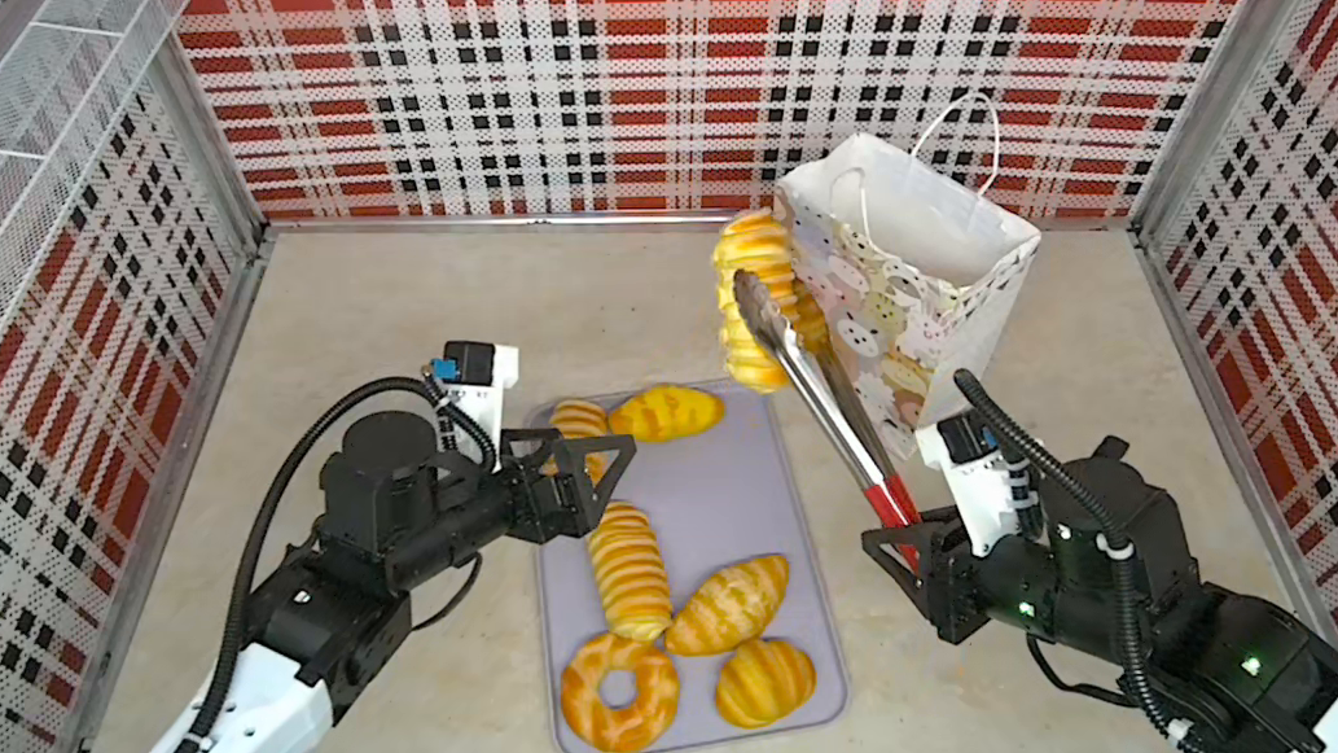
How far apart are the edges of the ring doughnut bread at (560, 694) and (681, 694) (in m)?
0.108
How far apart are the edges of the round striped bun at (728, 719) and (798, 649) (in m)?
0.086
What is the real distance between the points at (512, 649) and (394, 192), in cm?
63.9
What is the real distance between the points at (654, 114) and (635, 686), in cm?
65.8
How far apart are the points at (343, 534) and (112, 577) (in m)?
0.563
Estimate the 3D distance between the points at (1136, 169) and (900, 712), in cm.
76.1
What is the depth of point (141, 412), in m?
1.036
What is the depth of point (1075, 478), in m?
0.553
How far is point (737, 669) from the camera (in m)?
0.832
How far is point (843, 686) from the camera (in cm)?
85.1
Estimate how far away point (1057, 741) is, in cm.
83.0
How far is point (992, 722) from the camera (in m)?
0.847
